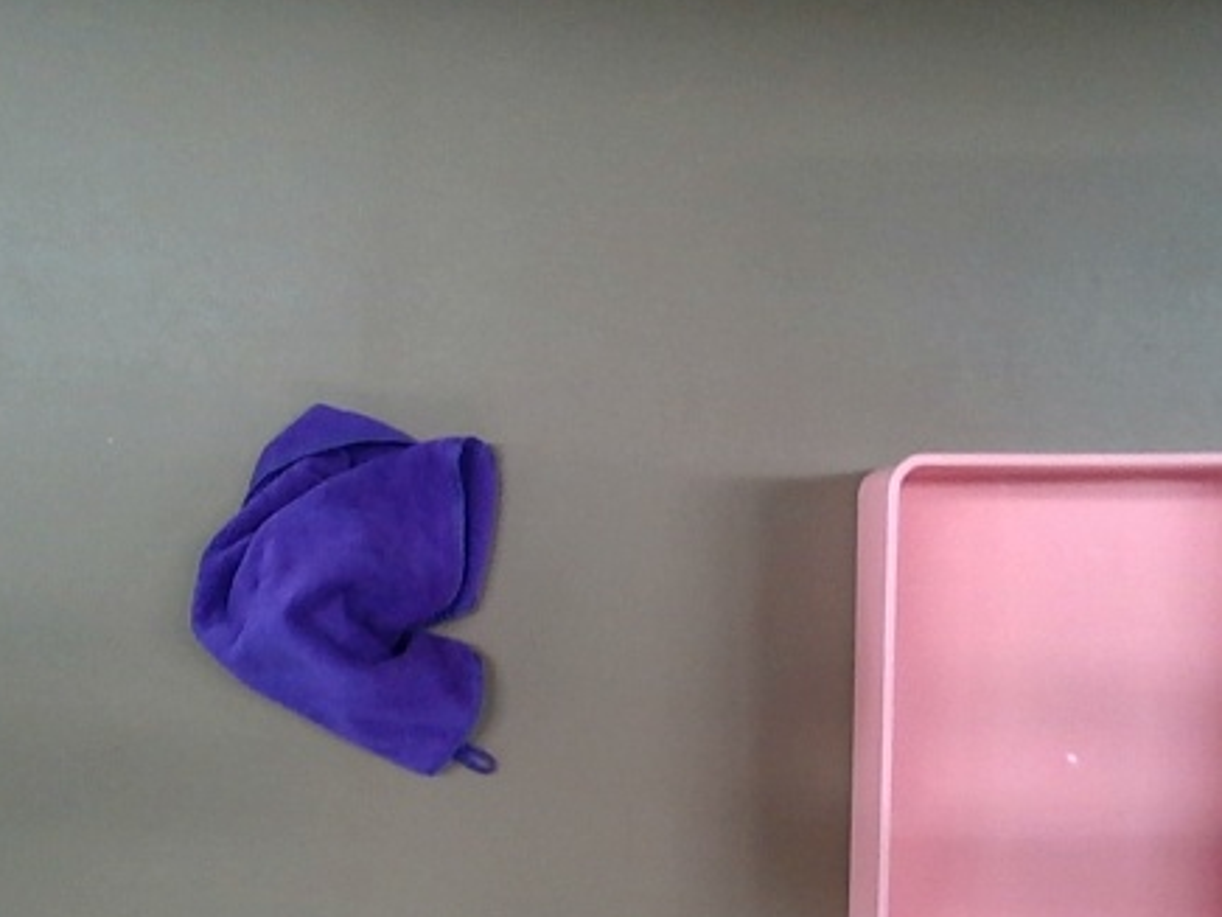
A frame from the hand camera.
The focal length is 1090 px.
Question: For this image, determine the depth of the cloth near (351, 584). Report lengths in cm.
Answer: Around 50.1 cm.

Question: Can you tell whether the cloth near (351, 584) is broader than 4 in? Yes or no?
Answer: yes

